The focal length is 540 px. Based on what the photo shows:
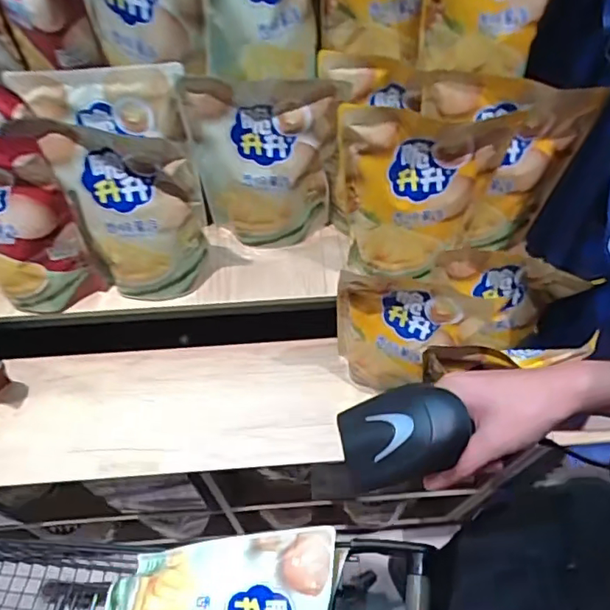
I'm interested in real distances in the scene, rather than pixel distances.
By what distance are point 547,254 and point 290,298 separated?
1.260 ft

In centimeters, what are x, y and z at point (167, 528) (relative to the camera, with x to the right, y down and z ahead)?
(-29.5, 48.0, 114.9)

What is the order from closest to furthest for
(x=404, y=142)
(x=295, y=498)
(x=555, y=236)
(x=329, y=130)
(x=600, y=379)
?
(x=600, y=379) < (x=404, y=142) < (x=329, y=130) < (x=555, y=236) < (x=295, y=498)

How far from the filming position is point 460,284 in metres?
0.689

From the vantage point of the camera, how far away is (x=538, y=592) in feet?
1.332

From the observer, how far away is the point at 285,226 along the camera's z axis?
2.575ft

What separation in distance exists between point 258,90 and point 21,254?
36.0 cm

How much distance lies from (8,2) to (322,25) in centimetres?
39.4

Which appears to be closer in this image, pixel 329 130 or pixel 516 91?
pixel 516 91

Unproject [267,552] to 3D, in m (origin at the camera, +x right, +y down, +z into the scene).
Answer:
(-0.042, 0.274, 0.594)

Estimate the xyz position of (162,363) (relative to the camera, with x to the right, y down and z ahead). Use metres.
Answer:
(-0.228, 0.094, 0.857)

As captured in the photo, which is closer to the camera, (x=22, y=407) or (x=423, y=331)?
(x=423, y=331)

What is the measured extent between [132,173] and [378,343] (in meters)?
0.381

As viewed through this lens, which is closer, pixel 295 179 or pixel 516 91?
pixel 516 91

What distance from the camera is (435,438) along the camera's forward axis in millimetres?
398

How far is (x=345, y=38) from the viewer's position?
0.715 meters

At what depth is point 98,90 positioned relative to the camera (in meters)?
0.633

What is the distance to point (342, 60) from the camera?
64.5 centimetres

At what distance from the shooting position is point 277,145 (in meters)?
0.683

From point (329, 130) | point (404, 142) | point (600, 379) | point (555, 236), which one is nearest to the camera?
point (600, 379)

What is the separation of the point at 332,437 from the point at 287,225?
31.8 cm

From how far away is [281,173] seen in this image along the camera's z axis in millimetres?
700

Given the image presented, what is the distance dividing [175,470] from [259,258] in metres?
0.330
